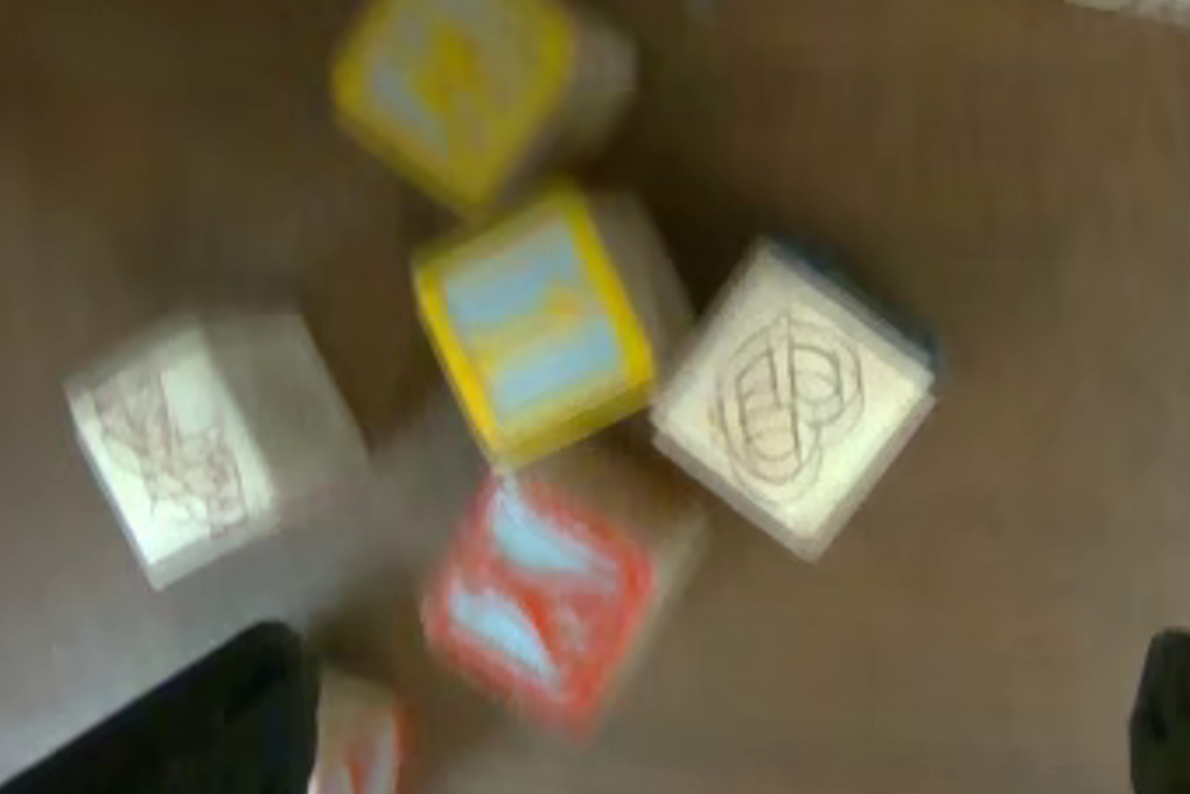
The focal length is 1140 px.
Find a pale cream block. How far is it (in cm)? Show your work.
Pixel: (792, 397)
Edges: (721, 491), (861, 304)
Span in pixels = sqrt((861 - 721)**2 + (491 - 304)**2) = 234 px
Physical span ~ 3.4 cm
Depth = focal length * physical span / span in pixels = 1140 * 3.4 / 234 = 16.6 cm
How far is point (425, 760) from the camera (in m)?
0.211
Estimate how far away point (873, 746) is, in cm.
19.2
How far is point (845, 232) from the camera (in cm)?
18.8
